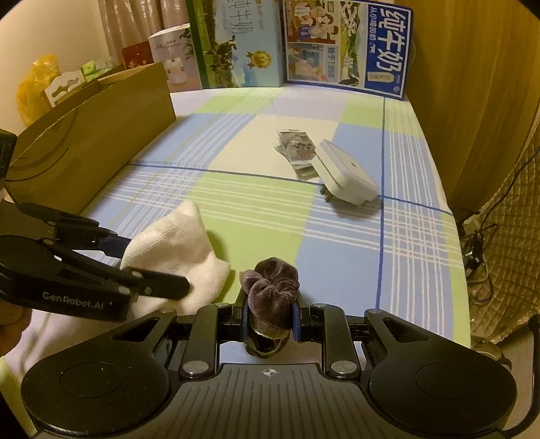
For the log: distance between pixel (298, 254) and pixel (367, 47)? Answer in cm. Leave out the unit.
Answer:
48.1
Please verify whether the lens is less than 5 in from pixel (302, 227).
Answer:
No.
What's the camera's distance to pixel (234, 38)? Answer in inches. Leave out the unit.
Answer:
17.1
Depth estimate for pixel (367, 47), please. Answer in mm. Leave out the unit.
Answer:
396
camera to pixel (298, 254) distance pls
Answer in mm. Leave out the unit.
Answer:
222
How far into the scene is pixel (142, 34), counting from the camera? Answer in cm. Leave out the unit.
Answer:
119.9
